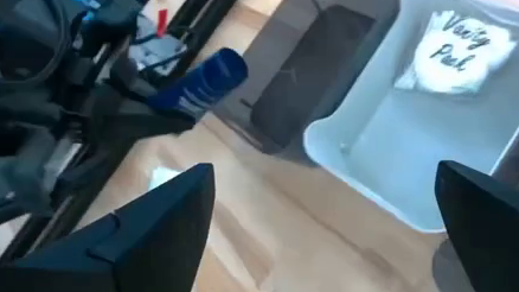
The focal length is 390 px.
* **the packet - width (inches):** 2.6
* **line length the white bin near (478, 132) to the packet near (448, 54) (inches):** 2.9
